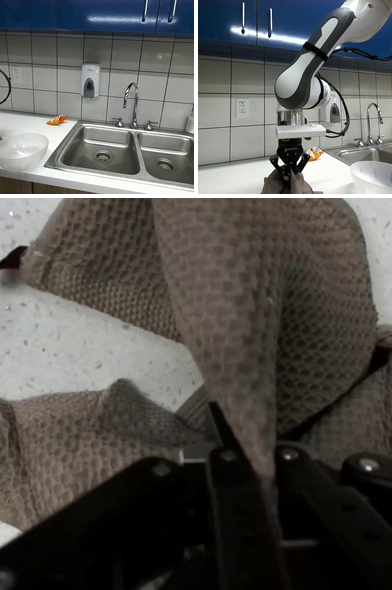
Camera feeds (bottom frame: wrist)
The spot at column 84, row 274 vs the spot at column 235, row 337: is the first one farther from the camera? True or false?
True.
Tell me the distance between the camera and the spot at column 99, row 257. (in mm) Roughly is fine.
Approximately 212 mm.
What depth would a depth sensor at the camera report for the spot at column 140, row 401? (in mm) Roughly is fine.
Approximately 240 mm.
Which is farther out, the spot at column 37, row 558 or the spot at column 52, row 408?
The spot at column 52, row 408.
